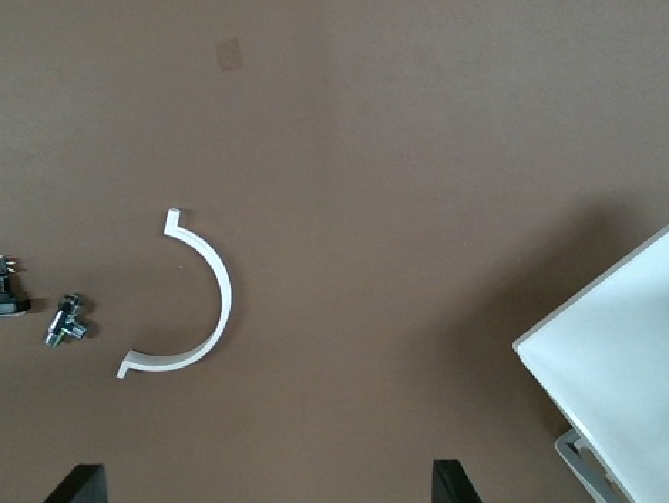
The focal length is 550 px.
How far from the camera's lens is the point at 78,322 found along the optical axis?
0.59 meters

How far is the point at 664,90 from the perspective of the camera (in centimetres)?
59.1

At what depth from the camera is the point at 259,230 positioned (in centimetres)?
59.1

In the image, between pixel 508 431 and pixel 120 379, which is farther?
pixel 508 431

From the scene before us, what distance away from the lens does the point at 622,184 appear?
606 millimetres

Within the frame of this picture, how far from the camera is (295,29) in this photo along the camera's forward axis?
0.56 meters

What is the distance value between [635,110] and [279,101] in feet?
1.22

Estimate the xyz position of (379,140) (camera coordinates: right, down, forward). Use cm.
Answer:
(4.6, -11.6, 58.2)

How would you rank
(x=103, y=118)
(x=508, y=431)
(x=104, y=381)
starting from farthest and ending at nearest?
(x=508, y=431) → (x=104, y=381) → (x=103, y=118)

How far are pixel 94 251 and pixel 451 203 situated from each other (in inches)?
15.27

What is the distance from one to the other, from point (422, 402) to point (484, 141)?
0.30 m

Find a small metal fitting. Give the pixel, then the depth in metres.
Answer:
(66, 321), 0.584 metres

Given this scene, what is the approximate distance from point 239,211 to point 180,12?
0.21 metres

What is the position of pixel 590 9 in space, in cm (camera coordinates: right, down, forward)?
(25.7, -24.4, 57.2)

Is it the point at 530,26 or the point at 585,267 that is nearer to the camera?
the point at 530,26

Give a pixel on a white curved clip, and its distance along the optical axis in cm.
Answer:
(227, 295), 59.3 cm

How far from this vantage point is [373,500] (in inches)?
25.76

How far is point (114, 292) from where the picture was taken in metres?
0.59

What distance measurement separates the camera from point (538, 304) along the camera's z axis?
0.62m
